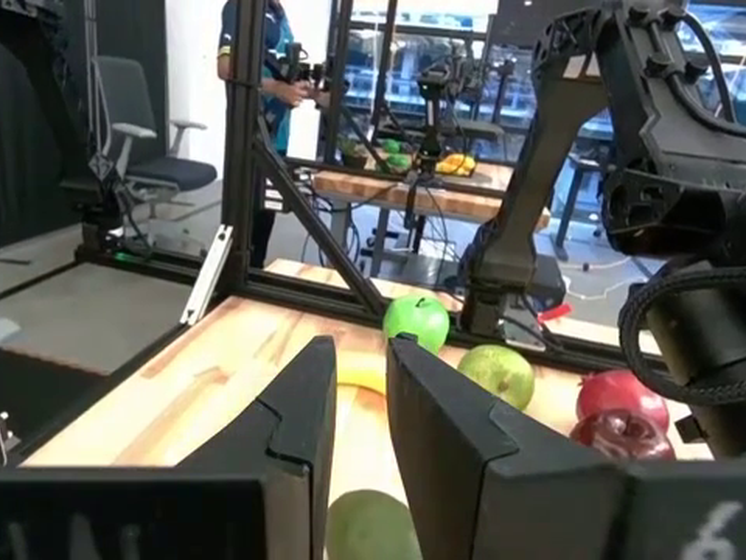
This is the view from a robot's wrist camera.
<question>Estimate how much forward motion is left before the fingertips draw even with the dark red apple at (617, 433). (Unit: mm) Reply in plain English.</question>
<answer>Estimated 235 millimeters.</answer>
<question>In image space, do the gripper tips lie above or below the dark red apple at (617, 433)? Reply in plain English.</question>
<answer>The gripper tips appear above the dark red apple at (617, 433) in the camera image.</answer>
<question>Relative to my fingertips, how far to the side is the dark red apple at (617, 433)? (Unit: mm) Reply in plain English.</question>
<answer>Looks like 226 millimeters to the right.</answer>
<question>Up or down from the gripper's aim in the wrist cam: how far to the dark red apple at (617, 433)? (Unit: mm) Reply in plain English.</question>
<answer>Should be 204 millimeters down.</answer>
